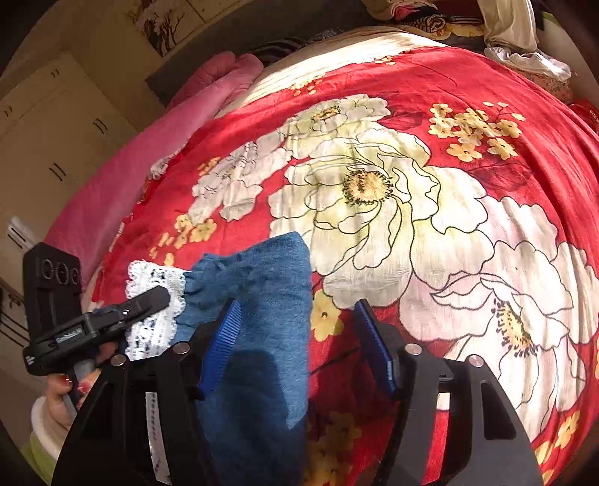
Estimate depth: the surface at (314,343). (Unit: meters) 0.121 m
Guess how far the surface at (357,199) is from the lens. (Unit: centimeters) 16.5 cm
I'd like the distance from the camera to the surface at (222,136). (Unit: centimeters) 41.5 cm
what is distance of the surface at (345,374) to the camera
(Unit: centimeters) 10.3 cm
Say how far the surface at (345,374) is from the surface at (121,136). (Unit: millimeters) 3134 mm
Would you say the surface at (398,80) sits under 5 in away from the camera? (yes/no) No
